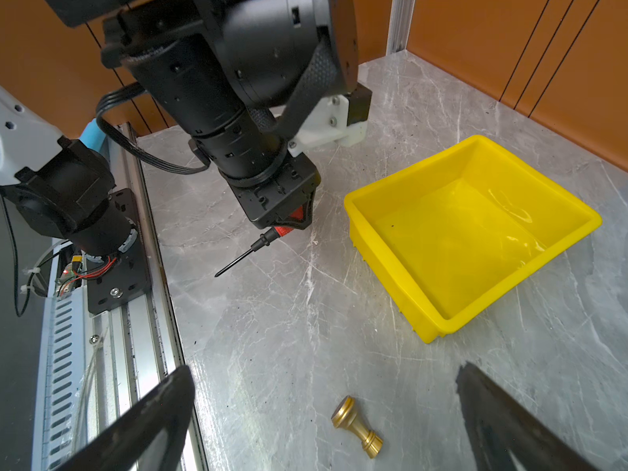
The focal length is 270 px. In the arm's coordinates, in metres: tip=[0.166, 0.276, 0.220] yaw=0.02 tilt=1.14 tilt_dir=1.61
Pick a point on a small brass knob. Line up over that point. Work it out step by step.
Small brass knob: at (346, 418)
Going straight down, the gripper lands at: (331, 422)
Offset right in the image ≈ 0.014 m
Offset up in the image ≈ 0.002 m
Image right, in the arm's axes = (cos(yaw), sin(yaw)) = (cos(0.02), sin(0.02)) = (1.000, 0.020)
Image up, in the arm's axes = (-sin(yaw), cos(yaw)) = (-0.020, 1.000)
Move = offset right × image right + offset up × image up = 0.014 × (1.000, 0.020) + 0.002 × (-0.020, 1.000) = (0.014, 0.002) m
Target = tip + move = (0.166, 0.276) + (0.014, 0.002) = (0.180, 0.278) m
Distance to move = √(0.014² + 0.002²) = 0.014 m
Lined up to begin with (within 0.02 m)? 0.014 < 0.02, so yes
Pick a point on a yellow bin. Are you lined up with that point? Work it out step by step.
Yellow bin: at (459, 224)
Going straight down, the gripper lands at: (331, 422)
Offset right in the image ≈ 0.192 m
Offset up in the image ≈ 0.222 m
Image right, in the arm's axes = (cos(yaw), sin(yaw)) = (cos(0.02), sin(0.02)) = (1.000, 0.020)
Image up, in the arm's axes = (-sin(yaw), cos(yaw)) = (-0.020, 1.000)
Move = offset right × image right + offset up × image up = 0.192 × (1.000, 0.020) + 0.222 × (-0.020, 1.000) = (0.188, 0.226) m
Target = tip + move = (0.166, 0.276) + (0.188, 0.226) = (0.354, 0.502) m
Distance to move = √(0.188² + 0.226²) = 0.294 m
Lined up (within 0.02 m)? 0.294 ≥ 0.02, so no
